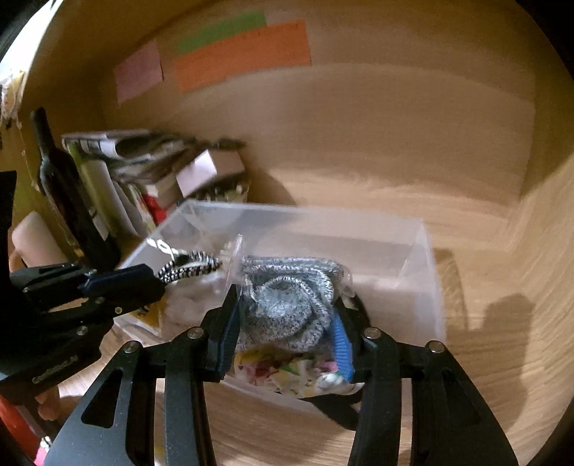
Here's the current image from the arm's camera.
**Question:** The surface at <378, 269> nearer to the lens than the surface at <323, 133>?
**Answer:** Yes.

**Question:** Is the surface at <331, 364> or the surface at <301, 301> the nearer one?
**Answer:** The surface at <331, 364>.

**Question:** How far back from the lens is the surface at <234, 277>?
**Answer:** 4.9 inches.

**Question:** In this picture, how far from the camera is the surface at <143, 74>?
**Answer:** 9.8 inches.

**Question:** What depth does the camera see the surface at <213, 71> at?
**Answer:** 9.1 inches.

